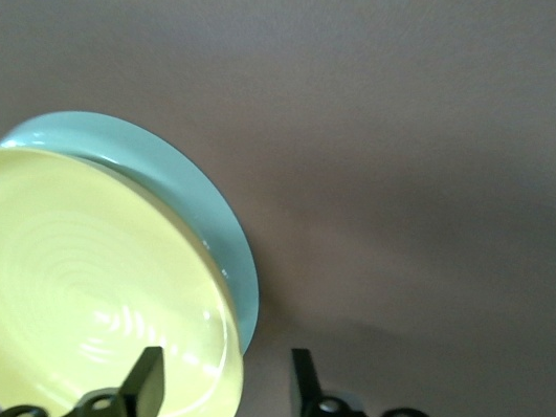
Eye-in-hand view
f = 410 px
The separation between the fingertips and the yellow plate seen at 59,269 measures 11.6 cm.
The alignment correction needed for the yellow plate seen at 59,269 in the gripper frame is 9.6 cm to the left and 2.8 cm up.
